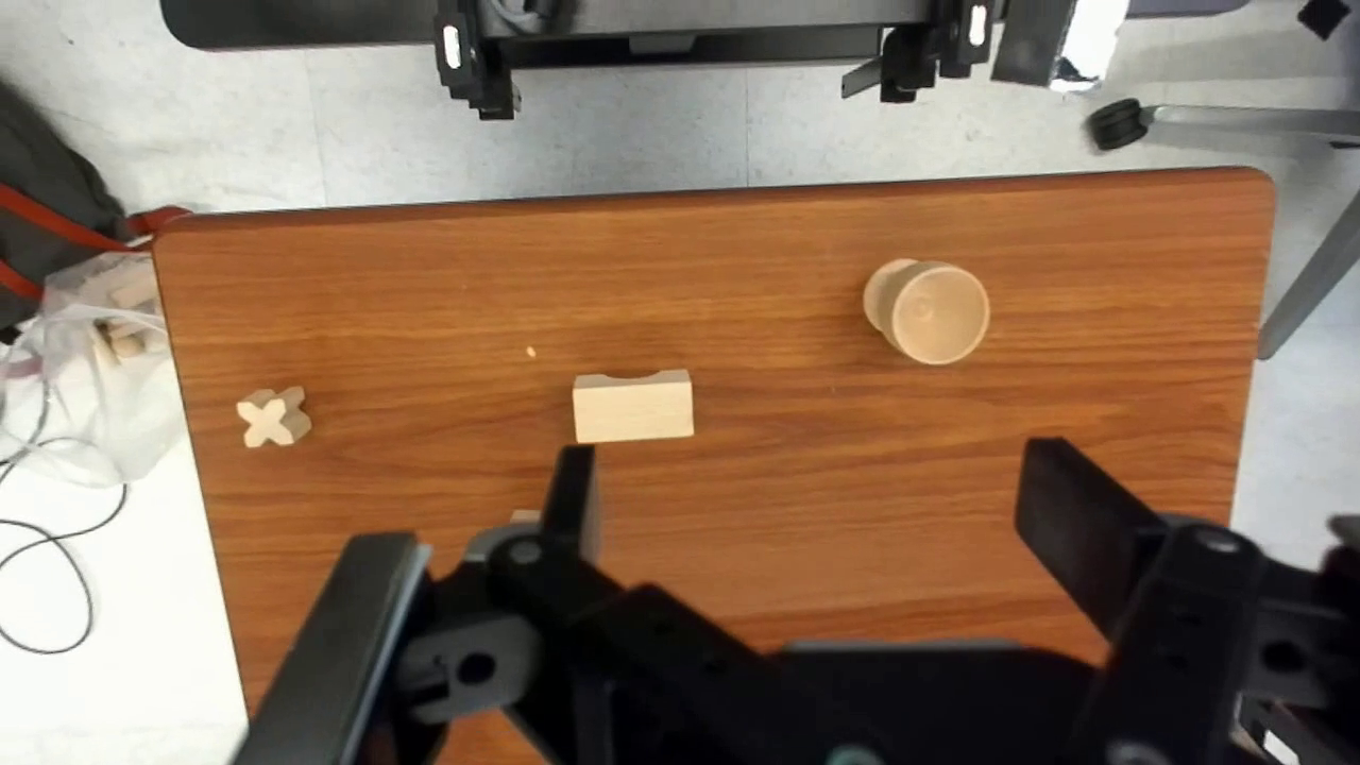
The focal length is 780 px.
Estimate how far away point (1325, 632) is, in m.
0.111
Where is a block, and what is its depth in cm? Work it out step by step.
Pixel: (630, 410)
Edge pixels: (574, 409), (692, 403)
Size in pixels = √((692 - 574)² + (409 - 403)²) = 118 px
True size ≈ 5.9 cm
Distance = focal length · true size / size in pixels = 780 · 5.9 / 118 = 39.0 cm
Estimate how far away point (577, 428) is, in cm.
39.2
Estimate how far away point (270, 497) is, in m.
0.427
